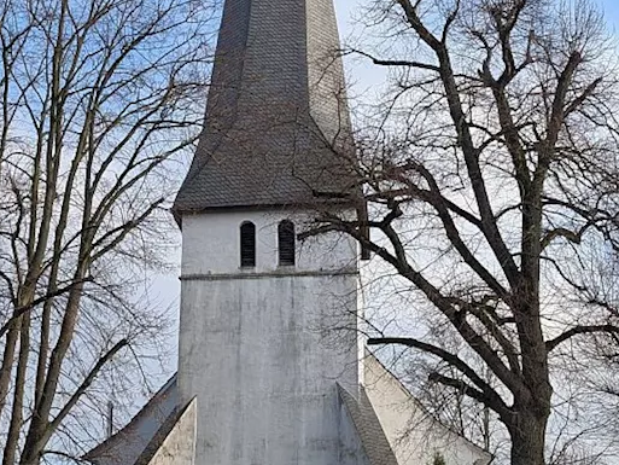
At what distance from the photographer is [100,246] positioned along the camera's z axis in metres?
19.4

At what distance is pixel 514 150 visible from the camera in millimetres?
15591

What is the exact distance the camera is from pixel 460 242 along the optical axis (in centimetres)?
1585

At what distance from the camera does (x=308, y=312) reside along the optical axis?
2513cm

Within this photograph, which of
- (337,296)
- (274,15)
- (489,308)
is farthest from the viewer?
(274,15)

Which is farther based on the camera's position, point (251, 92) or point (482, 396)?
point (251, 92)

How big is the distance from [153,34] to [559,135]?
24.5 ft

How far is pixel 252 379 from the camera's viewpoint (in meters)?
24.8

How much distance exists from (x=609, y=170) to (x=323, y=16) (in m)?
14.1

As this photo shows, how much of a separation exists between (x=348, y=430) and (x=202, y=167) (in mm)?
6769

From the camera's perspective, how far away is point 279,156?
2565 cm

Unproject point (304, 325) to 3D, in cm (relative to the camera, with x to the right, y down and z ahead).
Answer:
(-11, 196, 2505)

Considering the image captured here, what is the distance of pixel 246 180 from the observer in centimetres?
2618

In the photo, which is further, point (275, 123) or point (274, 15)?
point (274, 15)

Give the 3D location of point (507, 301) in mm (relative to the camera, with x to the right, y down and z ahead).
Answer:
(2506, 874, 15205)

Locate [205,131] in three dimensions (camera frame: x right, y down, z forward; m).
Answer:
(-1.82, -1.78, 20.68)

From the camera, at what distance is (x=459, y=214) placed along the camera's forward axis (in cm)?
1595

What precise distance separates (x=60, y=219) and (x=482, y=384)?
7.53 metres

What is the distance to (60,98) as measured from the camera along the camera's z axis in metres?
19.3

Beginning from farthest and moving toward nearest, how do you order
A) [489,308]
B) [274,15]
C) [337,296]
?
[274,15]
[337,296]
[489,308]

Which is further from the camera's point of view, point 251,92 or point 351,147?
point 251,92

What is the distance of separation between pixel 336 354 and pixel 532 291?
9.89m

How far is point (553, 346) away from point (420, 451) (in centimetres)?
1567
